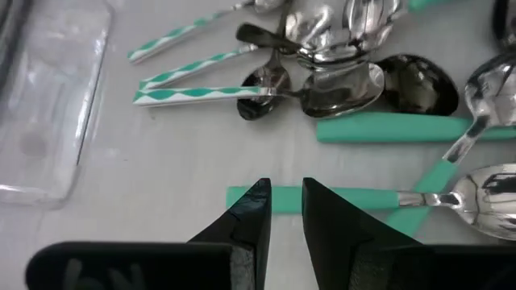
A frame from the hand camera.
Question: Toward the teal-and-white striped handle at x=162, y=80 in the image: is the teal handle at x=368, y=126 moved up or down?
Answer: up

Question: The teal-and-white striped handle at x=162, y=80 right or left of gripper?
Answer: left

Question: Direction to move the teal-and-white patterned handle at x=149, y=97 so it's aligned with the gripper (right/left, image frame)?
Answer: right

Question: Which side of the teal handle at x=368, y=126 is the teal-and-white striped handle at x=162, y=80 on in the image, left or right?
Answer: left

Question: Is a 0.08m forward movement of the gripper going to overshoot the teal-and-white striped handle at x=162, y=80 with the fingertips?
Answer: no

